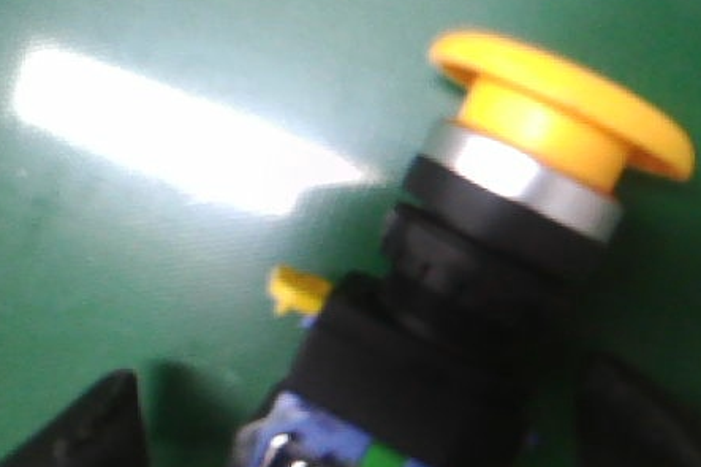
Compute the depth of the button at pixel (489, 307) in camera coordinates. 94 mm
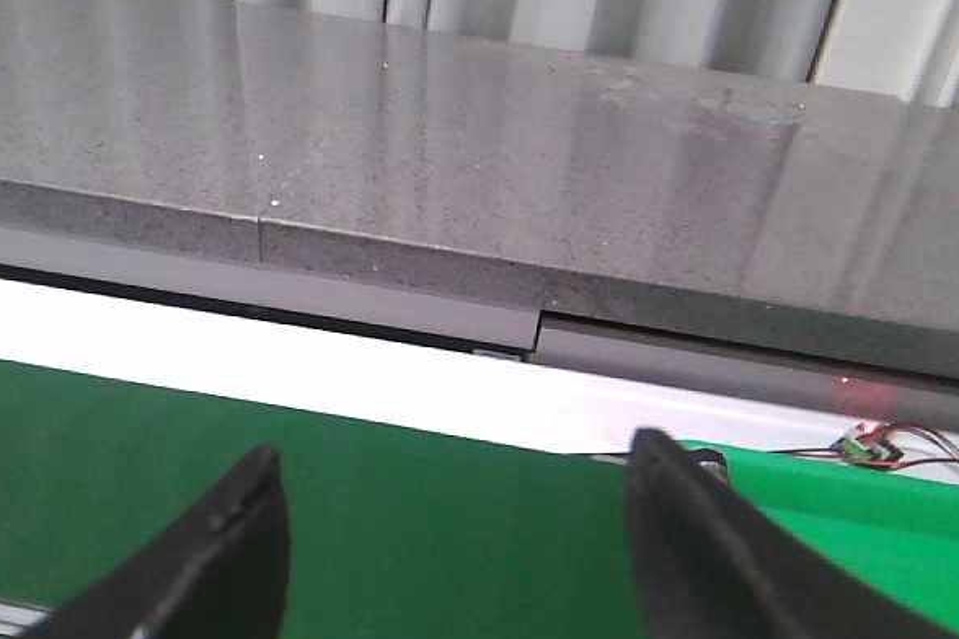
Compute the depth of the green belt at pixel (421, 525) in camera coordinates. 396 mm
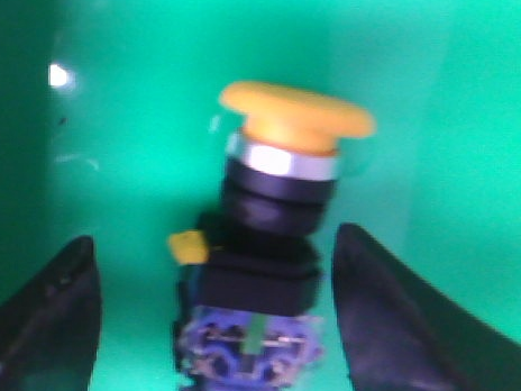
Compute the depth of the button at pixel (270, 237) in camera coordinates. 119 mm
